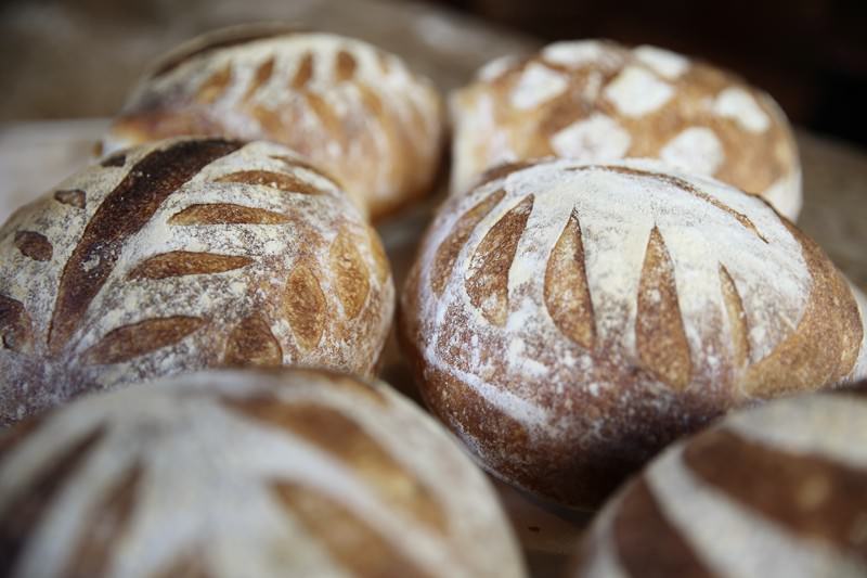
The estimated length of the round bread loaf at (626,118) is 8.3 inches.
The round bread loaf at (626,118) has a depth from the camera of 29.6 inches.
